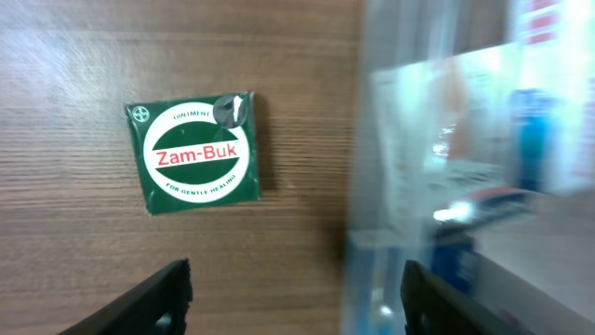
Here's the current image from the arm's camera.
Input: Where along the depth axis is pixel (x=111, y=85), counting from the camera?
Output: 177 mm
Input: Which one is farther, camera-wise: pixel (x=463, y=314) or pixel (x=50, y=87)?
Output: pixel (x=50, y=87)
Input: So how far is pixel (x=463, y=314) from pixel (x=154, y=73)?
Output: 188 mm
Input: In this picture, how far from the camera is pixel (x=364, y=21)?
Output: 188 mm
